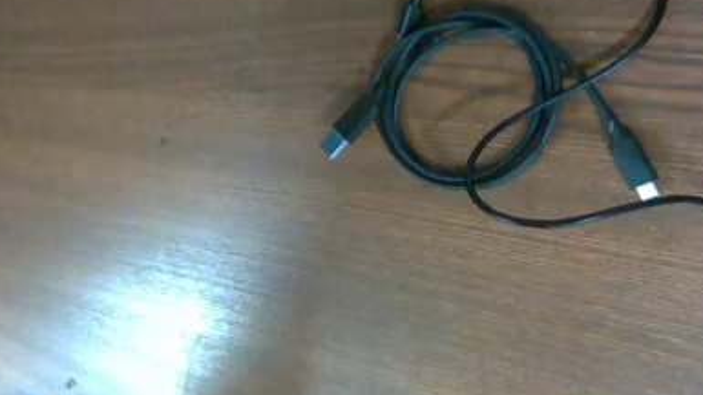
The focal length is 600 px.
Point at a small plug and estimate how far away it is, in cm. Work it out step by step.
Location: (630, 158)
Edge pixels: (611, 119), (651, 197)
Size in pixels = √((651 − 611)² + (197 − 119)²) = 88 px
Physical size ≈ 3.9 cm
Depth = focal length × physical size / size in pixels = 600 × 3.9 / 88 = 26.6 cm
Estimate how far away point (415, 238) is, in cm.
33.0
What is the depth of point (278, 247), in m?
0.381
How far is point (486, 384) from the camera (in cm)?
32.4
